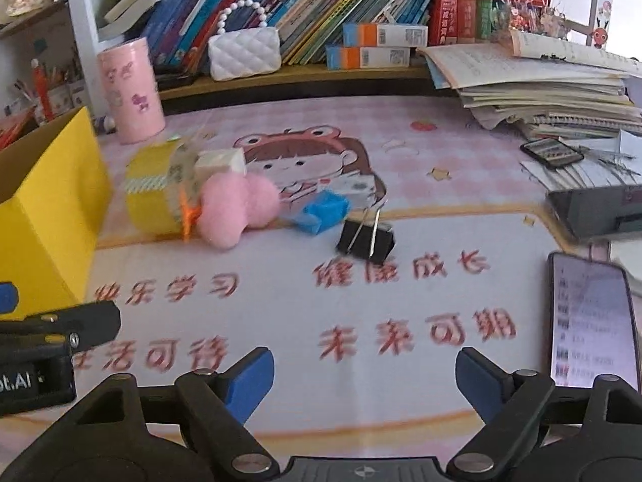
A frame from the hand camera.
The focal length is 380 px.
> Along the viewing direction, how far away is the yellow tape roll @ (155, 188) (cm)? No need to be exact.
The range from the camera to the yellow tape roll @ (155, 188) is 27 centimeters.
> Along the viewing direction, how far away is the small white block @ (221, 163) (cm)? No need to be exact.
The range from the camera to the small white block @ (221, 163) is 32 centimeters.
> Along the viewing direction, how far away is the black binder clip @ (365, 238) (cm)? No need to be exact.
The range from the camera to the black binder clip @ (365, 238) is 29 centimeters.
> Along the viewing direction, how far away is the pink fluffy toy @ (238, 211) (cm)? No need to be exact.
The range from the camera to the pink fluffy toy @ (238, 211) is 29 centimeters.
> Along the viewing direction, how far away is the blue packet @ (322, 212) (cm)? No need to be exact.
The range from the camera to the blue packet @ (322, 212) is 31 centimeters.
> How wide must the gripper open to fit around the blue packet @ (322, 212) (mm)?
The true width of the blue packet @ (322, 212) is 28 millimeters.
